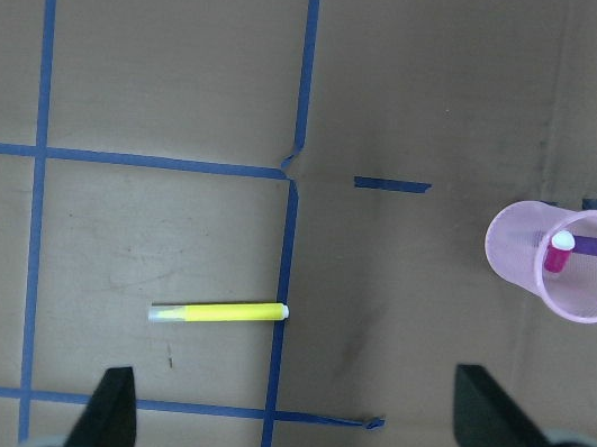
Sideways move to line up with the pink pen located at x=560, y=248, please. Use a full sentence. The side offset from the fingertips to the pink pen located at x=560, y=248 works out to 22.6 cm right.
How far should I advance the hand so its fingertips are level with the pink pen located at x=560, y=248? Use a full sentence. Projected onto the approach axis, the distance from the fingertips to the pink pen located at x=560, y=248 comes to 24.5 cm.
